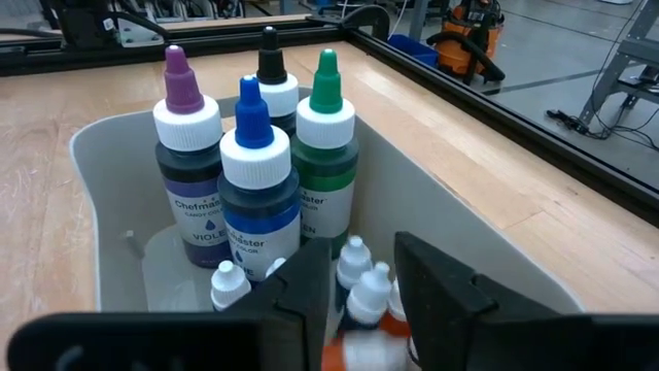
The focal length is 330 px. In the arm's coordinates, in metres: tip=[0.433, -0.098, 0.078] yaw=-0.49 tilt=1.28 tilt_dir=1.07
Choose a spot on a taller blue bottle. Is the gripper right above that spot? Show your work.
Taller blue bottle: pixel (259, 179)
Where the gripper would land: (352, 332)
Offset right in the picture ≈ -0.038 m
Offset up in the picture ≈ 0.029 m
Picture right, in the arm's axes = (cos(yaw), sin(yaw)) = (cos(-0.49), sin(-0.49)) = (0.882, -0.471)
Picture up, in the arm's axes = (-sin(yaw), cos(yaw)) = (0.471, 0.882)
Move = offset right × picture right + offset up × picture up = -0.038 × (0.882, -0.471) + 0.029 × (0.471, 0.882) = (-0.020, 0.043) m
Goal = tip + move = (0.433, -0.098) + (-0.020, 0.043) = (0.413, -0.055) m
Length of the move = √((-0.020)² + 0.043²) = 0.047 m
Lined up (within 0.02 m)? 0.047 ≥ 0.02, so no
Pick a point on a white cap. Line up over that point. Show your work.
White cap: pixel (230, 282)
Where the gripper would land: (352, 332)
Offset right in the picture ≈ -0.052 m
Offset up in the picture ≈ 0.011 m
Picture right, in the arm's axes = (cos(yaw), sin(yaw)) = (cos(-0.49), sin(-0.49)) = (0.882, -0.471)
Picture up, in the arm's axes = (-sin(yaw), cos(yaw)) = (0.471, 0.882)
Move = offset right × picture right + offset up × picture up = -0.052 × (0.882, -0.471) + 0.011 × (0.471, 0.882) = (-0.041, 0.034) m
Goal = tip + move = (0.433, -0.098) + (-0.041, 0.034) = (0.392, -0.064) m
Length of the move = √((-0.041)² + 0.034²) = 0.053 m
Already lined up (within 0.02 m)? 0.053 ≥ 0.02, so no
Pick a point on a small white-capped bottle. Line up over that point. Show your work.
Small white-capped bottle: pixel (355, 263)
Where the gripper would land: (352, 332)
Offset right in the picture ≈ 0.002 m
Offset up in the picture ≈ 0.027 m
Picture right, in the arm's axes = (cos(yaw), sin(yaw)) = (cos(-0.49), sin(-0.49)) = (0.882, -0.471)
Picture up, in the arm's axes = (-sin(yaw), cos(yaw)) = (0.471, 0.882)
Move = offset right × picture right + offset up × picture up = 0.002 × (0.882, -0.471) + 0.027 × (0.471, 0.882) = (0.014, 0.023) m
Goal = tip + move = (0.433, -0.098) + (0.014, 0.023) = (0.447, -0.075) m
Length of the move = √(0.014² + 0.023²) = 0.027 m
Already lined up (within 0.02 m)? 0.027 ≥ 0.02, so no
